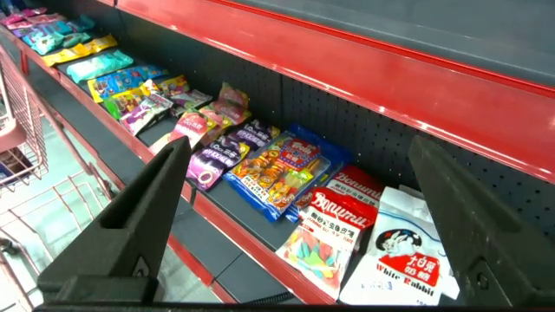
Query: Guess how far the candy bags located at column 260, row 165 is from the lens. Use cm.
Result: About 62.8 cm.
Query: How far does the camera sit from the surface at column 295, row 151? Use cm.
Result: The camera is 65.3 cm from the surface at column 295, row 151.
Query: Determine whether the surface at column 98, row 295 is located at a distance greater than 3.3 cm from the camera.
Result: Yes.
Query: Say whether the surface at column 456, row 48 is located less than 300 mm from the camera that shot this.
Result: Yes.
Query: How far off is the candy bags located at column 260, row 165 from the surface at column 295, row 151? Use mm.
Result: It's about 87 mm.
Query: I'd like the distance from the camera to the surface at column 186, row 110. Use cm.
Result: I'd estimate 83.5 cm.
